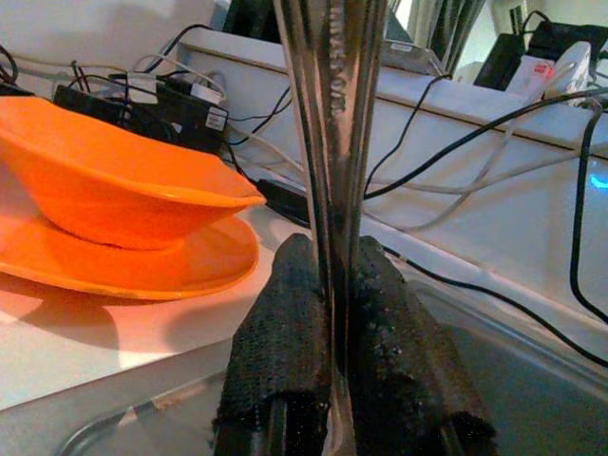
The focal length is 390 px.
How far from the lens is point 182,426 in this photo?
0.138 m

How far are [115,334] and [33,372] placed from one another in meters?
0.038

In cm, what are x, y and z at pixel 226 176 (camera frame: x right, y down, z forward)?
(-6.6, -4.2, 33.0)

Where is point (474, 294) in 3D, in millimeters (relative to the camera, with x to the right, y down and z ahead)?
(204, 82, 448)

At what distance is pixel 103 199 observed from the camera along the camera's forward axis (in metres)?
0.202

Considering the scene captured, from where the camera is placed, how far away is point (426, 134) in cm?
48.4

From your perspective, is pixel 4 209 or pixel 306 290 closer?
pixel 306 290

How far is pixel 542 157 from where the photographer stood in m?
0.412

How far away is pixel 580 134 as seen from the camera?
0.386 m

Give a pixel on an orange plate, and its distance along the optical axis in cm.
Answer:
[142,266], 23.8 cm

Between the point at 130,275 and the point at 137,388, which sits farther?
the point at 130,275

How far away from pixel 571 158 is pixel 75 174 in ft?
1.456

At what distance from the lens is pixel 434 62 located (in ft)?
1.502

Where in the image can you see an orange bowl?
[115, 175]

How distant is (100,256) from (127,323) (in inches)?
2.43

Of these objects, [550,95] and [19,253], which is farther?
[550,95]

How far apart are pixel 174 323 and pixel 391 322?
0.165 meters

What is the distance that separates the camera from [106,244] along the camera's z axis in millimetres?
248

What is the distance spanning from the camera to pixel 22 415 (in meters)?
0.119
